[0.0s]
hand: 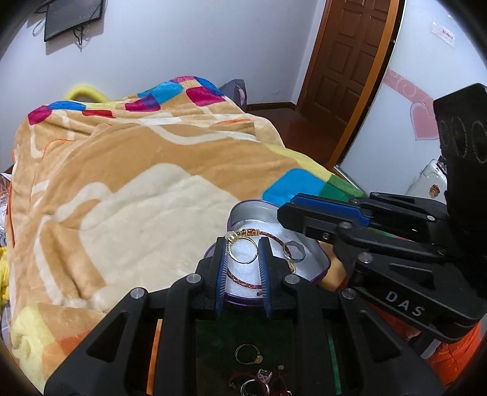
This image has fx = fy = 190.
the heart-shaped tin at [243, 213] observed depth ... 0.18m.
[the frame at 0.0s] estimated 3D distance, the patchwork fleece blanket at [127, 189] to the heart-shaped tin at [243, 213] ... 0.14m.
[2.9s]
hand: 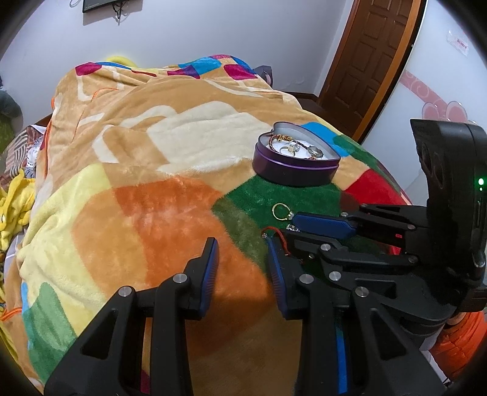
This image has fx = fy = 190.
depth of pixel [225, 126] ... 0.27m.
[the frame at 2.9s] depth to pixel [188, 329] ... 0.08m.
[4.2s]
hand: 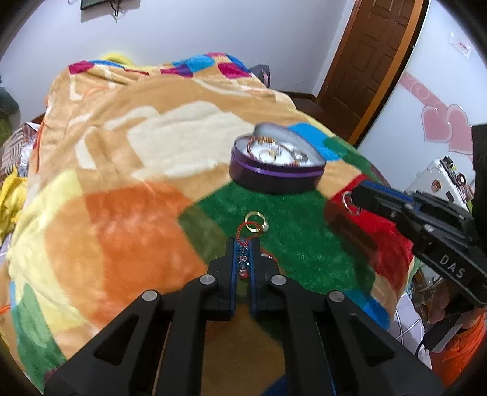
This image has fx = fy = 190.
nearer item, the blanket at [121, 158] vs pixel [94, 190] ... Pixel [94, 190].
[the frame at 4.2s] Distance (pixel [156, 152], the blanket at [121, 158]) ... 0.04m.
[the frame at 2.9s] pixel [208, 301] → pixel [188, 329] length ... 0.03m.
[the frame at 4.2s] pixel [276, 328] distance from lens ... 0.10m.
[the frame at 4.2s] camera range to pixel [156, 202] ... 0.15m.
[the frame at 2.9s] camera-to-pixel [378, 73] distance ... 1.11m.
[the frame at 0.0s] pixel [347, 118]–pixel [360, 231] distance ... 1.84m.
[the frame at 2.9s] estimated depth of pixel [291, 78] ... 1.64m.
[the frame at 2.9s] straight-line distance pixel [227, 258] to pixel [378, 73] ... 1.99m.
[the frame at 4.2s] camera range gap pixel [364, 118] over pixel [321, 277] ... 0.79m.
